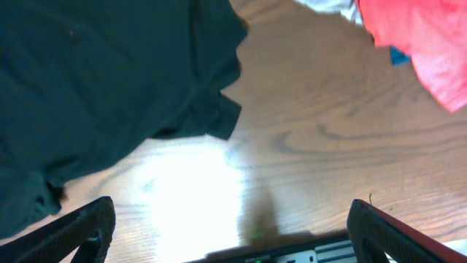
1. What lateral and vertical jog brings the TCP onto the line toward the dark cloth at x=119, y=66?
7.1 inches to the left, then 0.3 inches up
2. How far is it, along the gripper's heading, from the fingertips to the dark cloth at x=119, y=66?
12.2 inches
